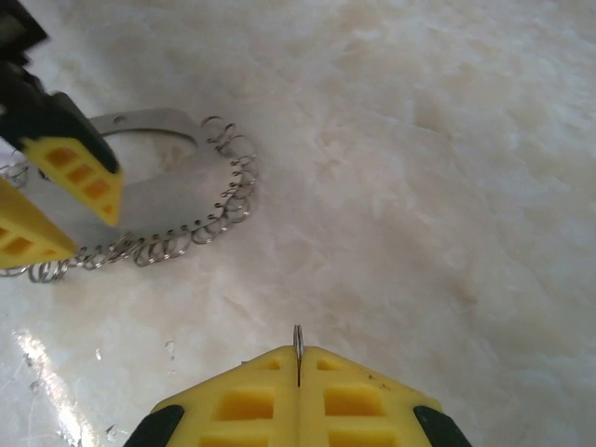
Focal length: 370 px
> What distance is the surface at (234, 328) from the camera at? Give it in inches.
9.1in
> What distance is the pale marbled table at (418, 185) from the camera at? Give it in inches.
10.8in
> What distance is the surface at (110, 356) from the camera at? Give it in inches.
8.8in
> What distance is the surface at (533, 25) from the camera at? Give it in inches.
13.4in
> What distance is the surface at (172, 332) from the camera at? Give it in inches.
9.0in
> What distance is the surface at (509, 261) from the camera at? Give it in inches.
10.0in
